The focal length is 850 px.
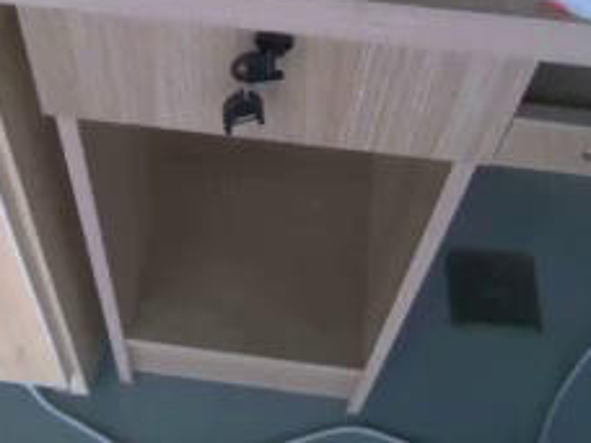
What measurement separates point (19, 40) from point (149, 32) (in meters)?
0.116

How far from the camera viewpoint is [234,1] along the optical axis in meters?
0.434

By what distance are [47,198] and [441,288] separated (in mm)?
641

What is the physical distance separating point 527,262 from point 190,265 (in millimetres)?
482

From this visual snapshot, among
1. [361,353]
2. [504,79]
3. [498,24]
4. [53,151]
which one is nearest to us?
[498,24]

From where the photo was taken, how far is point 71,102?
0.537m

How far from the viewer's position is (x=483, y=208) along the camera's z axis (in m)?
1.239

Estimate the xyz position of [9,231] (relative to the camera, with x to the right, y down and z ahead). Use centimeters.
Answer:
(-22.3, 0.9, 65.4)

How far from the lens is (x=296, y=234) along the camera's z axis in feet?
3.341

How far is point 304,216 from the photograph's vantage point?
1.031 meters

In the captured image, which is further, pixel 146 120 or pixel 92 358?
pixel 92 358

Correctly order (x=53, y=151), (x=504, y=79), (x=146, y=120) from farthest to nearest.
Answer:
(x=53, y=151) > (x=146, y=120) > (x=504, y=79)

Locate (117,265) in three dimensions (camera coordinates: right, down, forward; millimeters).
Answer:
(-170, 44, 817)

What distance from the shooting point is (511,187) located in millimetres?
1270

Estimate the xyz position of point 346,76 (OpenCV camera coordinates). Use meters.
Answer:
(0.029, -0.083, 0.500)

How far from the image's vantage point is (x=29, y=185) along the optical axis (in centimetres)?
63.3

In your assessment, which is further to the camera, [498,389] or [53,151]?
[498,389]

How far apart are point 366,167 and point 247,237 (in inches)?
6.99

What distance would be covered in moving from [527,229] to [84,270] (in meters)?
0.648

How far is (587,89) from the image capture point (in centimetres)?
53.5

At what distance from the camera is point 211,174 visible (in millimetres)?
1043

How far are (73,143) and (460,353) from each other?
0.679 m
